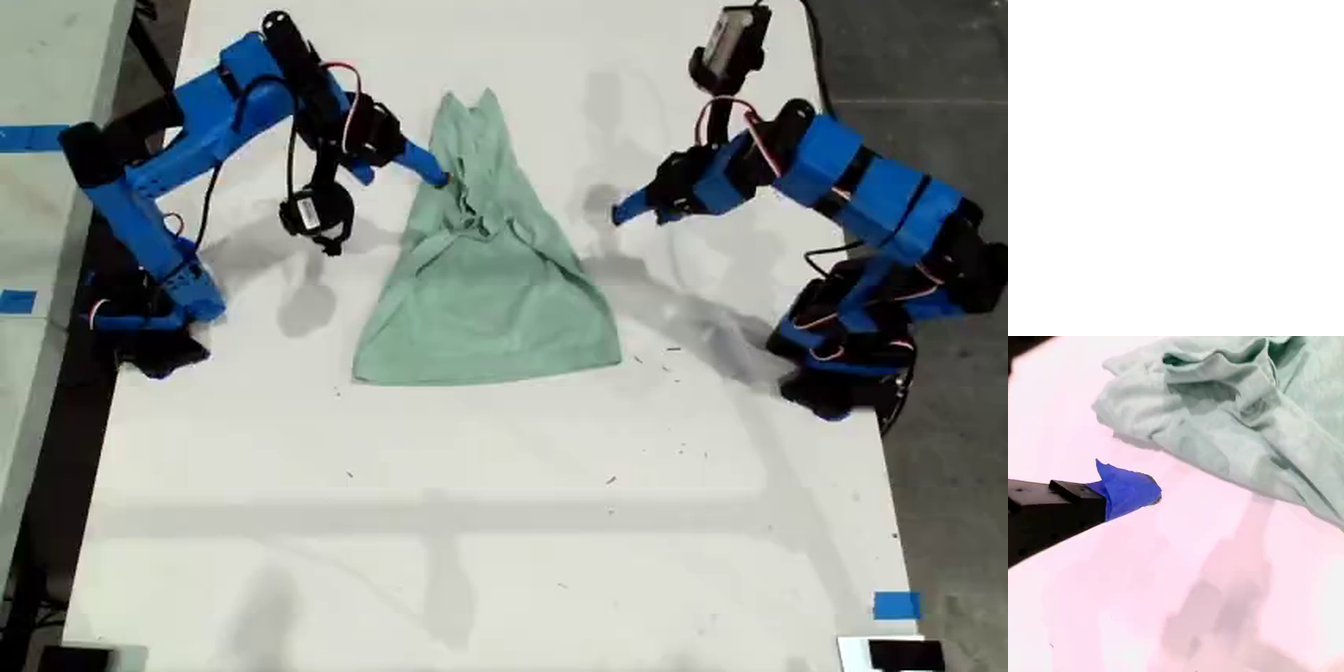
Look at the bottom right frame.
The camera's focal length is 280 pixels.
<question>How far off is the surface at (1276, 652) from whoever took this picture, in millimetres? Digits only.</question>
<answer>132</answer>
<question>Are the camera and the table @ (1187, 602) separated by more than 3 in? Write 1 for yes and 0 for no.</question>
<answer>1</answer>
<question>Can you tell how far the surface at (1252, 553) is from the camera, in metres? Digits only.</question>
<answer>0.149</answer>
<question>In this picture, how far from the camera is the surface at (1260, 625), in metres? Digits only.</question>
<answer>0.139</answer>
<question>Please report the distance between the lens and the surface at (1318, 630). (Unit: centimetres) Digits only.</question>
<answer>12.4</answer>
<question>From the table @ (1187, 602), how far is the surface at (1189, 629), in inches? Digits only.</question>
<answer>0.6</answer>
